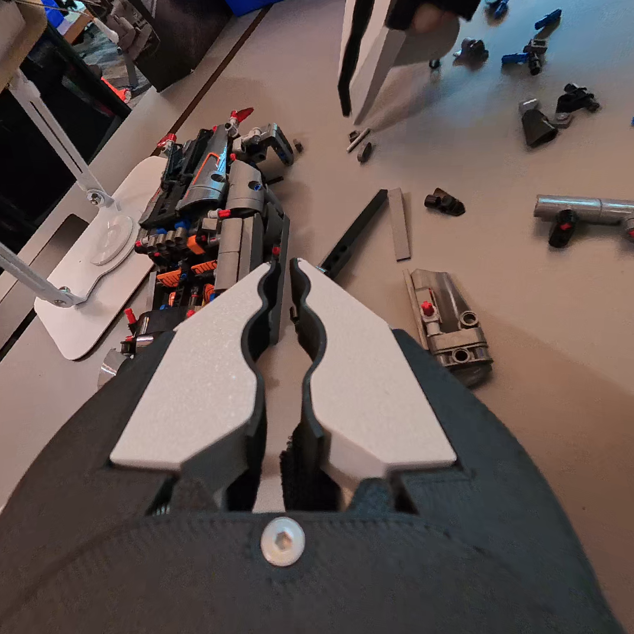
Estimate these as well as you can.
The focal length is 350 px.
**What's the range from the camera to pixel (141, 114)?
A) 99.0 cm
B) 204.5 cm
C) 47.9 cm**
C

**Find the real distance, not the image one, between pixel (459, 214) and the part-built lego model at (216, 216).
A) 30.1 cm
B) 10.3 cm
C) 14.7 cm
D) 21.0 cm**
C

**How much distance separates the camera from the part-built lego model at (216, 216)?
A) 21.8 cm
B) 10.0 cm
C) 47.7 cm**
A

**does pixel (477, 158) sit further than 40 cm away from the lens
A) Yes
B) No**
B

**Give me the depth of pixel (459, 214).
A) 20.5 cm
B) 10.3 cm**
A

